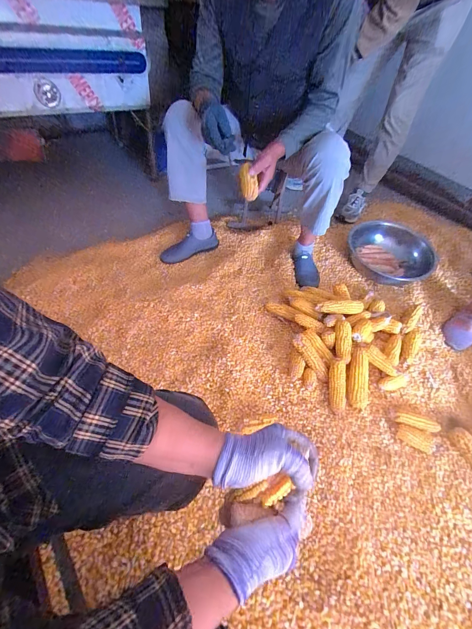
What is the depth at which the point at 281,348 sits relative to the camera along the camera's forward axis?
0.954 metres

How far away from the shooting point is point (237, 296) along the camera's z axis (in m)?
1.112

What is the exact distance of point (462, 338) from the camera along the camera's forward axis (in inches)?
39.90

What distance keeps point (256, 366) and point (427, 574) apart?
1.896 feet

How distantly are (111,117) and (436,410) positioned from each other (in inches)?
79.75

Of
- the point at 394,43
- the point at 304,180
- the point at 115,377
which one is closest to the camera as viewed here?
the point at 115,377

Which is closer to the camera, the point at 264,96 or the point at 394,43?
the point at 264,96

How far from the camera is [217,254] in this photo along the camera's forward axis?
1325 millimetres

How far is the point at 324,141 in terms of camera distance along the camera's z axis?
101.8 cm

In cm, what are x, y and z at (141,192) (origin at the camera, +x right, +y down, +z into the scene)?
(-56.2, -72.4, 171.7)

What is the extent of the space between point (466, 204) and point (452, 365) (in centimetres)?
147.7

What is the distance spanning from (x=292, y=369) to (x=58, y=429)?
69.7cm

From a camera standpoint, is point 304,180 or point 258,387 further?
point 304,180

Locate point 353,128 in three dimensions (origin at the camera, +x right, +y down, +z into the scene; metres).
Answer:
(0.880, -1.394, 2.175)

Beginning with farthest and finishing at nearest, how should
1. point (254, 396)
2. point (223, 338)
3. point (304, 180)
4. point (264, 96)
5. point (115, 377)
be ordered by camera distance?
point (264, 96) > point (304, 180) > point (223, 338) > point (254, 396) > point (115, 377)

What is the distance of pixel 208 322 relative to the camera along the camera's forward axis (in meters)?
0.971

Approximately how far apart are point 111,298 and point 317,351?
719mm

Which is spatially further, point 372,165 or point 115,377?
point 372,165

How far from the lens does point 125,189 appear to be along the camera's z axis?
67.51 inches

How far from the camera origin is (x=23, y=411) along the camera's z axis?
26.2 centimetres

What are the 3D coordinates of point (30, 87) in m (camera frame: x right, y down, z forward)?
(-0.806, -0.890, 1.135)

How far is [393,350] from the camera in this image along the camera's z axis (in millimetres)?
908

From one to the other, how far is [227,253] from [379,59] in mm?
1582
